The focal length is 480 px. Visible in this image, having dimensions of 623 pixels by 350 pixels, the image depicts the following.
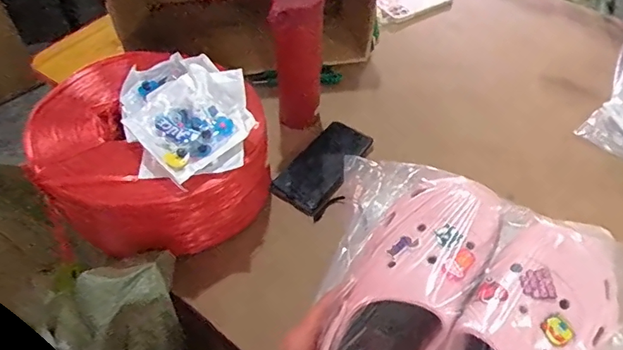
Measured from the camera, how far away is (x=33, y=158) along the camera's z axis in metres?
0.546

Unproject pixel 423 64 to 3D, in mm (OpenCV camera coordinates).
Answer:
(199, -196, 854)

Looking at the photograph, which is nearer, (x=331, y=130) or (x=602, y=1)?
(x=331, y=130)

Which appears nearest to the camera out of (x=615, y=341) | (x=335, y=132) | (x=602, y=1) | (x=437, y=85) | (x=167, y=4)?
(x=615, y=341)

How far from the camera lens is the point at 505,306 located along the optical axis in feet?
1.311

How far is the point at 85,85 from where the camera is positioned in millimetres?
625

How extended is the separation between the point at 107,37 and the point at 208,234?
55.4 cm

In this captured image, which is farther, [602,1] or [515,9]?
[602,1]

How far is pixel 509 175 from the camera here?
72.9 cm

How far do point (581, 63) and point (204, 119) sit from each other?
71.0cm

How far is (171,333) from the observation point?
555 mm

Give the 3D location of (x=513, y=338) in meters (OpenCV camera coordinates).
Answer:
(0.161, 0.130, 0.381)

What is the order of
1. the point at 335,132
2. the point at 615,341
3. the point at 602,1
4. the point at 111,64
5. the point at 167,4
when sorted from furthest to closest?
1. the point at 602,1
2. the point at 167,4
3. the point at 335,132
4. the point at 111,64
5. the point at 615,341

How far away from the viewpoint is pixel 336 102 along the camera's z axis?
75.7 cm

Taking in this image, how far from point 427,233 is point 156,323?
1.052ft

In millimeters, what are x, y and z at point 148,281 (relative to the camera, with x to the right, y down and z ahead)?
(-179, 117, 526)

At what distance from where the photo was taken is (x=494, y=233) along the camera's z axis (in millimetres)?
445

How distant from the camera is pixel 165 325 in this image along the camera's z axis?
55.0 centimetres

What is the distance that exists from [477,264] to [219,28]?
31.72 inches

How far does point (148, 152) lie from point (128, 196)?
0.057m

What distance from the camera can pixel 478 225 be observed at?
1.475 ft

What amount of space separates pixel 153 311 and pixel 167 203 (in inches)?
4.99

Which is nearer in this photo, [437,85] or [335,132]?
[335,132]
